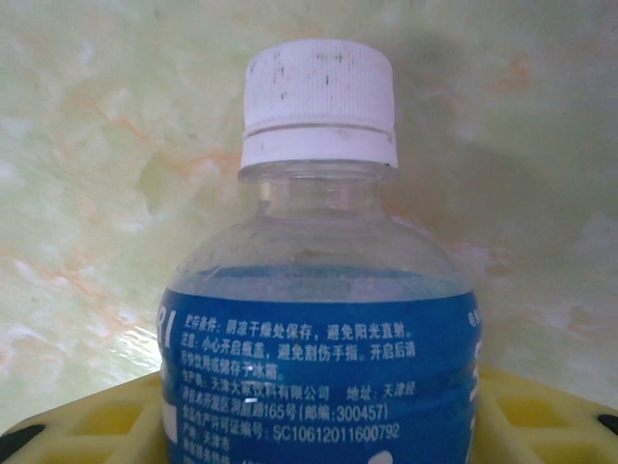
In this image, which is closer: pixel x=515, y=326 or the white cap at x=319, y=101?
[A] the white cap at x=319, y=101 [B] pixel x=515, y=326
[A]
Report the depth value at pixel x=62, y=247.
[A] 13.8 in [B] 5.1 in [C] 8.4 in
[B]
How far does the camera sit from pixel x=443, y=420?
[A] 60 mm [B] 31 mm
[A]
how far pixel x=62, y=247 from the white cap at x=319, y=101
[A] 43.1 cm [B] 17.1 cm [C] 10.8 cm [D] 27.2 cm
[C]
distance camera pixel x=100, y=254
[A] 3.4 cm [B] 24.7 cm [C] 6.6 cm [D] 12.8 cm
[D]
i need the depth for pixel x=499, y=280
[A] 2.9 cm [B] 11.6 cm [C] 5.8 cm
[B]
